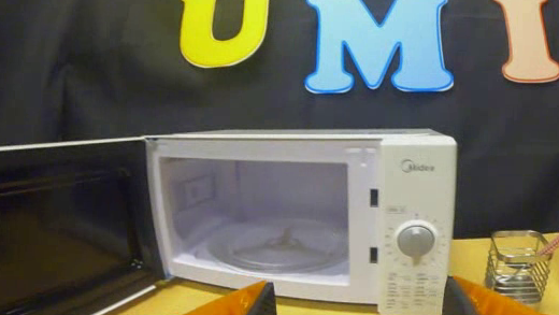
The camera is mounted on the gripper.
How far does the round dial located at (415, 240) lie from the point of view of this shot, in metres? 0.320 m
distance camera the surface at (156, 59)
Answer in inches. 37.7 in
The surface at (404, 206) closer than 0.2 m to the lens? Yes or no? No
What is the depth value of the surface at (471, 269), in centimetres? 44.7 cm
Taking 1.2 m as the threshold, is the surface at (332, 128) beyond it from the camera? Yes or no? No
